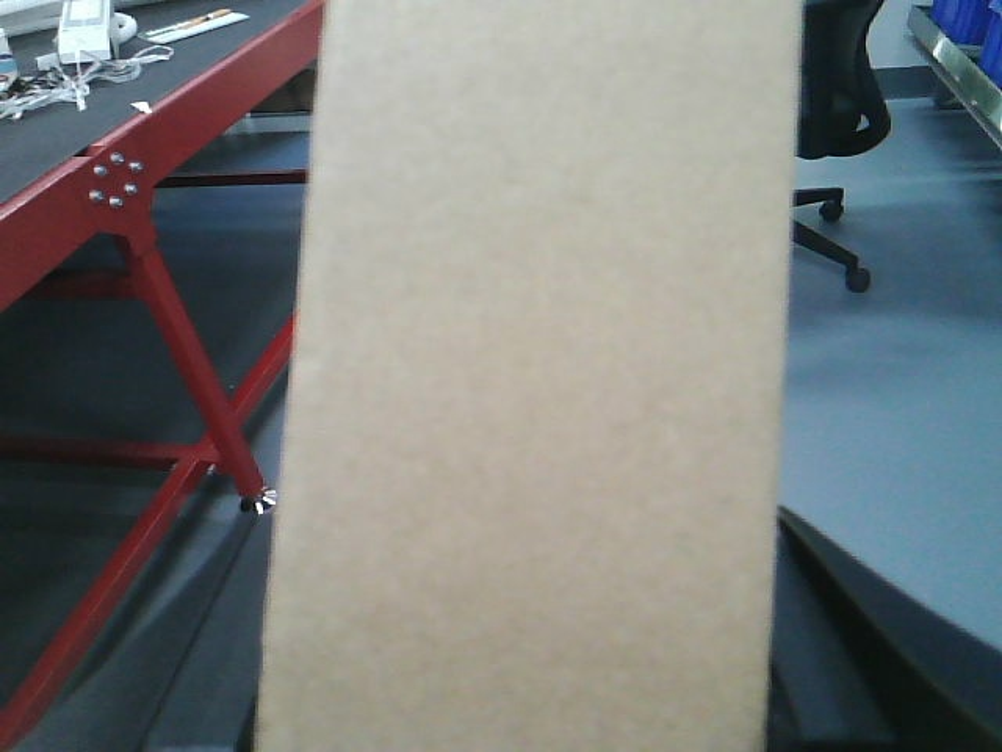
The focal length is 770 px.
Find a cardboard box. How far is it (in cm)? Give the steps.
Pixel: (540, 378)
Endpoints: (293, 364), (781, 388)
Size in the image = √((781 − 293)² + (388 − 364)²) = 489 px
Actual size ≈ 4.8 cm
Depth = focal length × actual size / size in the image = 770 × 4.8 / 489 = 7.6 cm
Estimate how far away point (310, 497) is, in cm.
7.6
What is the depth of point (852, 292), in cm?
177.7
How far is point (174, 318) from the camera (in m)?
1.089
